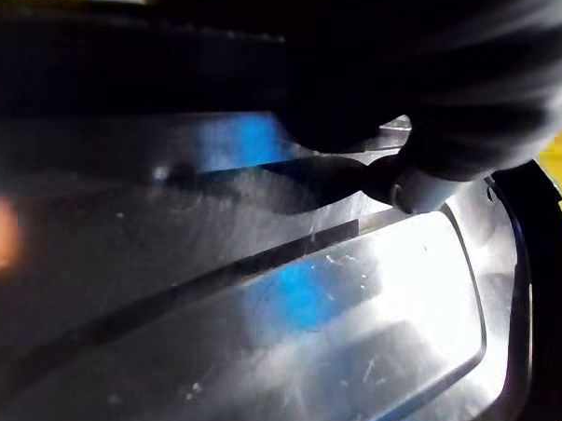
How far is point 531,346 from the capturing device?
0.139m

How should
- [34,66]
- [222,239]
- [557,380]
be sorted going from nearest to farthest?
[34,66] → [222,239] → [557,380]

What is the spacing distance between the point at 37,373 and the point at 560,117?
0.106 metres

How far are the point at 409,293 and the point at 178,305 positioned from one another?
0.086m

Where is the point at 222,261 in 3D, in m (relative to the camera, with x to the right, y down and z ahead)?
(-0.017, 0.015, 0.083)

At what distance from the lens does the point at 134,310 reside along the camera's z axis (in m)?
0.070

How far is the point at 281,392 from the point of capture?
0.083 m

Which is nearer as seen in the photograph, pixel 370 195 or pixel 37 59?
pixel 37 59

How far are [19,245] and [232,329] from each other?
5.1 centimetres

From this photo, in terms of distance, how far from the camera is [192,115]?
0.275 feet

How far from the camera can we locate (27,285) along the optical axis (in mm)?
62

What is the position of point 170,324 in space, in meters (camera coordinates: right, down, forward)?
(-0.028, 0.029, 0.073)

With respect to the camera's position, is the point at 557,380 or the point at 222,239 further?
the point at 557,380

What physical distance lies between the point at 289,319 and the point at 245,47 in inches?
2.97

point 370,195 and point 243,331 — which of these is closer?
point 243,331

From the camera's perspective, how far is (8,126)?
0.064 meters

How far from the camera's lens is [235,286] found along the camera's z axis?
0.083 metres

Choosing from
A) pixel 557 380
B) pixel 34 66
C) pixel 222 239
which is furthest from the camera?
pixel 557 380

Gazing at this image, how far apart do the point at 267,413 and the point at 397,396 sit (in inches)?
2.06

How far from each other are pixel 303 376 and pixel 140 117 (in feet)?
0.280

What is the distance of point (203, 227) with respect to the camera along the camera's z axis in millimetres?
84

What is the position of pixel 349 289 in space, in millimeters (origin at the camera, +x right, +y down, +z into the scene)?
(25, 29, 105)

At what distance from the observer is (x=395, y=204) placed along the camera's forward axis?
10.1 centimetres
